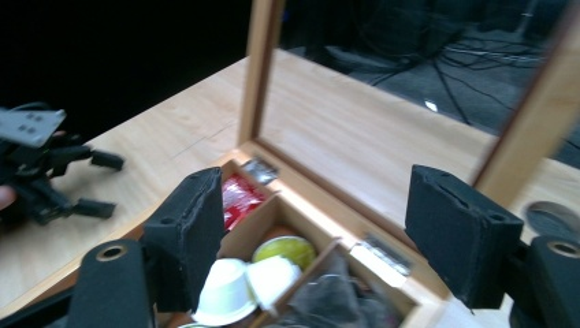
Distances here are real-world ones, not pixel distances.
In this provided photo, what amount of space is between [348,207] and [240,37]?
103.0cm

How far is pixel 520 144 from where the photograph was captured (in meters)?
0.143

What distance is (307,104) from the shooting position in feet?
1.541

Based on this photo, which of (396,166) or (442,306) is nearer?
(442,306)

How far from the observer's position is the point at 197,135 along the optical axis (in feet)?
1.486

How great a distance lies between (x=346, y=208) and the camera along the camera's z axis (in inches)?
9.03

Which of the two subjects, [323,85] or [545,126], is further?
[323,85]

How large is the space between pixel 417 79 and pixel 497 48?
53.4cm

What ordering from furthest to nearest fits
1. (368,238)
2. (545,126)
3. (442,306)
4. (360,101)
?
1. (360,101)
2. (368,238)
3. (442,306)
4. (545,126)

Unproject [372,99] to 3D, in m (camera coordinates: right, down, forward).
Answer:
(0.128, -0.100, 0.459)

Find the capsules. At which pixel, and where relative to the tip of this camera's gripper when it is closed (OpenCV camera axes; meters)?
(246,283), offset (-0.041, 0.084, 0.111)

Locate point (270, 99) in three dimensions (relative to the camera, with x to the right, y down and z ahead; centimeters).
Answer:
(-3.2, -10.8, 49.5)

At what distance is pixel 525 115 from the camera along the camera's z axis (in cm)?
13.9

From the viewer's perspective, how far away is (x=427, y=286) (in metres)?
0.194

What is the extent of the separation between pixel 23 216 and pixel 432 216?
1.615 ft

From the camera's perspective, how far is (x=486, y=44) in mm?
1700

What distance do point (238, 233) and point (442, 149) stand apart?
0.274m

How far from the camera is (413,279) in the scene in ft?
0.653
